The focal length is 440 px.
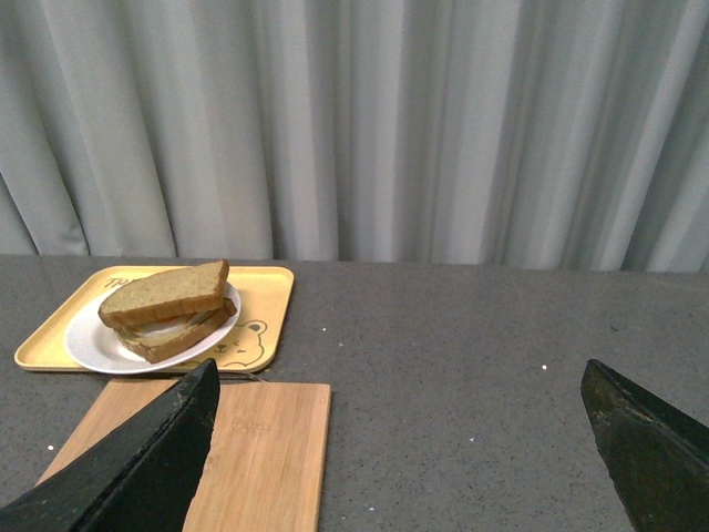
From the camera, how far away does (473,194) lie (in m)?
0.680

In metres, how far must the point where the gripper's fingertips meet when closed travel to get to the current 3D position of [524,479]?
0.360

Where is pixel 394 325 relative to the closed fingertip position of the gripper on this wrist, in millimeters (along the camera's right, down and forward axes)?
(45, 48, 483)

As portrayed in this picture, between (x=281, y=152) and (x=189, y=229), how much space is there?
20.5 cm

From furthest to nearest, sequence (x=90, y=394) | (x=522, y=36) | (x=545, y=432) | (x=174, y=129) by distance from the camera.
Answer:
(x=174, y=129) → (x=522, y=36) → (x=90, y=394) → (x=545, y=432)

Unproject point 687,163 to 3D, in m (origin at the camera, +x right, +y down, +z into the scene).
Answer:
(0.486, -0.158, 0.639)

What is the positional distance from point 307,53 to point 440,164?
0.831 feet

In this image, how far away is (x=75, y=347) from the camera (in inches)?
20.04

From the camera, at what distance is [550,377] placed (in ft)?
1.634

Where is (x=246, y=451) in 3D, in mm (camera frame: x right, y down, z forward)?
(-96, 159, 388)

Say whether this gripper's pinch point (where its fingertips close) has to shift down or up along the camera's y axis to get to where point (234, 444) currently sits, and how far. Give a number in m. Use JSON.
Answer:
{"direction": "down", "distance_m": 0.133}

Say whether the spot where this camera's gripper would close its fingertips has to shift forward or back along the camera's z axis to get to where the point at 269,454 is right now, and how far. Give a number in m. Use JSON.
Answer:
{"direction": "forward", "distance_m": 0.283}

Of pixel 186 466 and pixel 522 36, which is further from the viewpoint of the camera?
pixel 522 36

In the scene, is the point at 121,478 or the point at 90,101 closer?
the point at 121,478

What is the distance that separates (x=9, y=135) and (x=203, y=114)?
28.7 cm

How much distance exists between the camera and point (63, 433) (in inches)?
17.00

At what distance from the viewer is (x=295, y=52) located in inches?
22.74

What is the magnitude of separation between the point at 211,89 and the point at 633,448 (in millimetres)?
627

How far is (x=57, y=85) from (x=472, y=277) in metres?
0.662

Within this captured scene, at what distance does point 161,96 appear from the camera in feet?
2.037

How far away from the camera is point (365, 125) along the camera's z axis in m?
0.655

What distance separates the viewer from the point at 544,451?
413 millimetres

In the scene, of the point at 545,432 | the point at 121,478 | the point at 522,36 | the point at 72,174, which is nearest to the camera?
the point at 121,478

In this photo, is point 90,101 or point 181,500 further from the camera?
point 90,101

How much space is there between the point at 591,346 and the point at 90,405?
584 mm

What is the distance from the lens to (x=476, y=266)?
0.724 m

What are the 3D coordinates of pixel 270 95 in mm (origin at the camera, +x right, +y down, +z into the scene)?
(-120, -251, 628)
